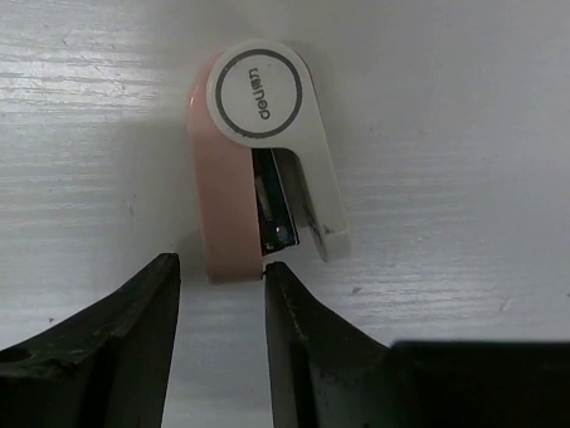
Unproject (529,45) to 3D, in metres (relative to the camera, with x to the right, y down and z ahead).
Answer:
(0.074, -0.051, 0.156)

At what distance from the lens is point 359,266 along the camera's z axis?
16.7 centimetres

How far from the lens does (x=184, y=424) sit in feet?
0.567

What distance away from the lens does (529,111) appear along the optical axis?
0.162 m

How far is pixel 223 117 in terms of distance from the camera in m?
0.120

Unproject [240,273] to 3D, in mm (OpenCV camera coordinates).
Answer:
(-13, 17, 139)

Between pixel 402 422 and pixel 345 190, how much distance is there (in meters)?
0.125

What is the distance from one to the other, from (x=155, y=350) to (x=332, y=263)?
0.072m

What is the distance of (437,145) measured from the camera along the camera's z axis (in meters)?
0.160

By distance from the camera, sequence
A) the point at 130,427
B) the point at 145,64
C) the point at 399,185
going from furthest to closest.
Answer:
the point at 399,185 > the point at 145,64 > the point at 130,427

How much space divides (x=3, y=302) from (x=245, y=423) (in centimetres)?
9.3

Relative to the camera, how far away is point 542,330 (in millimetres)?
187

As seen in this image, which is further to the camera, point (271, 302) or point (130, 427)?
point (271, 302)

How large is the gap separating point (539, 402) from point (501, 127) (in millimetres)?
144

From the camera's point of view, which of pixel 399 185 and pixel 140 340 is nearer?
pixel 140 340

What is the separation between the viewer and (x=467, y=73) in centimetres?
15.5

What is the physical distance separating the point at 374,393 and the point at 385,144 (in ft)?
0.402

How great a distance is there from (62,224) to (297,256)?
0.244 ft

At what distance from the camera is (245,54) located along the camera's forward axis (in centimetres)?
11.7

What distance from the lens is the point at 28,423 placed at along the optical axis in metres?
0.049

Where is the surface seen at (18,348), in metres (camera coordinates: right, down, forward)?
(-0.043, 0.022, 0.075)

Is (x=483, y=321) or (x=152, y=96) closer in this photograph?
(x=152, y=96)

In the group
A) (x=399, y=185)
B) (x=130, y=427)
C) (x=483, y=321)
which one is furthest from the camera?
(x=483, y=321)
